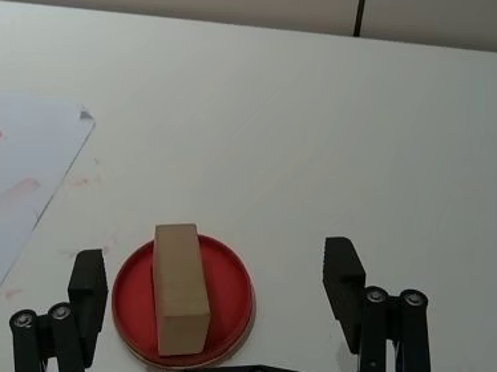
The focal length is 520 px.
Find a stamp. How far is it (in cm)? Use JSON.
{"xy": [180, 287], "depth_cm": 21.4}
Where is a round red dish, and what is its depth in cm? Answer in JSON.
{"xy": [231, 308], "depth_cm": 24.3}
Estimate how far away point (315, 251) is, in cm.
27.3
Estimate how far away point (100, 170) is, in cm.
31.7
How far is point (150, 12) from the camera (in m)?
0.45
